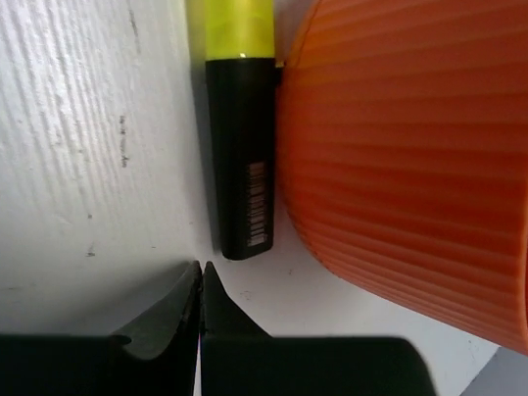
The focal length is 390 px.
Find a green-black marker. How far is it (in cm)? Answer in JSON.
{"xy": [239, 11], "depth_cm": 12.0}
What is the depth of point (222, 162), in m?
0.14
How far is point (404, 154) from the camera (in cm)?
9.8
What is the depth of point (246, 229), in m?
0.15
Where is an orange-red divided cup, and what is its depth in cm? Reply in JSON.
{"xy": [405, 114], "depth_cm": 9.6}
